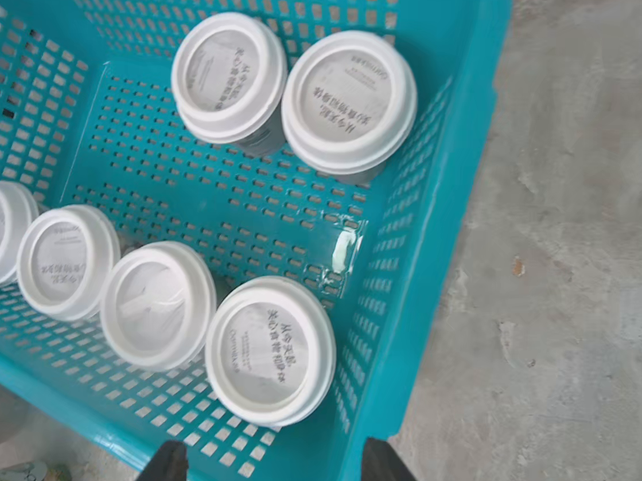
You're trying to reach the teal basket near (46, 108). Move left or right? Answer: left
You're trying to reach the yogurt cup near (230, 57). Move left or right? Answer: left
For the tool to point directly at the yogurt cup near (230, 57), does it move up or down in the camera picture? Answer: up
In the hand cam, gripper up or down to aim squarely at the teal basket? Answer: up
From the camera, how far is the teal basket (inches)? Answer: 13.3
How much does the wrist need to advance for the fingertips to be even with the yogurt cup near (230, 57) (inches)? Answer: 7.8
